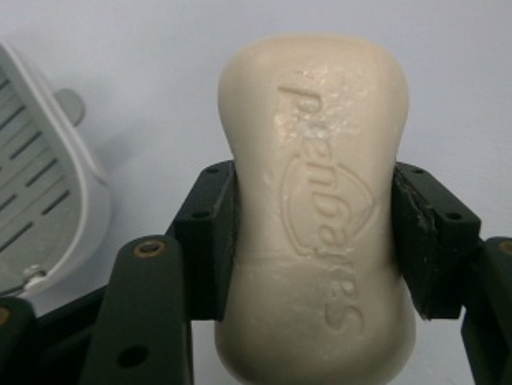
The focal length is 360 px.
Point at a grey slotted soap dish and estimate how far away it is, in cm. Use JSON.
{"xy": [25, 194], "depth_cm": 16.4}
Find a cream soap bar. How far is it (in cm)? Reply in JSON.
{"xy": [316, 329], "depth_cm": 9.0}
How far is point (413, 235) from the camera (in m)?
0.088
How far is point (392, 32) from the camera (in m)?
0.221
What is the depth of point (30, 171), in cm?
16.4
